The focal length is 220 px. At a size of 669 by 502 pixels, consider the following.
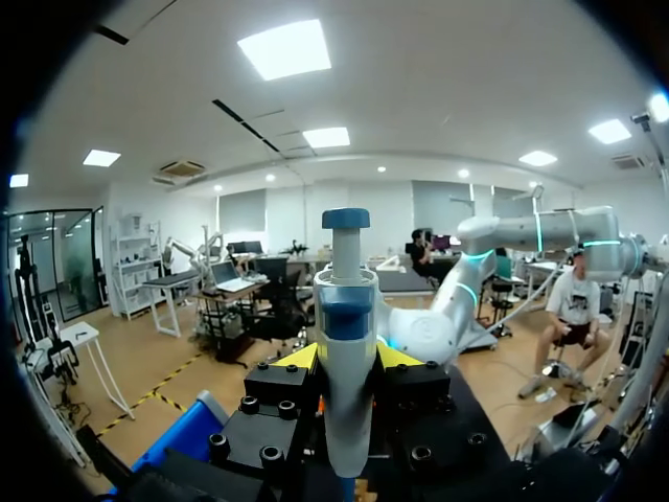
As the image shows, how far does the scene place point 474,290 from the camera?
463 millimetres

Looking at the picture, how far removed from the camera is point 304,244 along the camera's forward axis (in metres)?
5.439

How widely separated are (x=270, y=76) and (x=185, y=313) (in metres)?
3.766

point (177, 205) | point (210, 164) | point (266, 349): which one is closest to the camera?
point (266, 349)

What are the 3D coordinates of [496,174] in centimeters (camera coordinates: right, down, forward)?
(331.8, -192.4, 380.1)

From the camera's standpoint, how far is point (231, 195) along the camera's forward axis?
5.354m

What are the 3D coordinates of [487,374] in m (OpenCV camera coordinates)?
(1.282, 1.024, 1.510)

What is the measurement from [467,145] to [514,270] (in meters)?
2.478

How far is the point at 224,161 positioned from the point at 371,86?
9.455ft

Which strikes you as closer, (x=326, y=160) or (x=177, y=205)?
(x=326, y=160)

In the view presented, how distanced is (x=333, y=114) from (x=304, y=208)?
331.0 cm

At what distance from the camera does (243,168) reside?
3.647 meters

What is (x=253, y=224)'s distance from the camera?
545.1 centimetres

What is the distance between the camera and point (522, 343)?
1852 mm

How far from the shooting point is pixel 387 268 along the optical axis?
2791mm

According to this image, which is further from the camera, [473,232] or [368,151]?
[368,151]

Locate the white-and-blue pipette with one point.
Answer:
(345, 276)

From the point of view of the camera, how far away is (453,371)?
2.112 ft
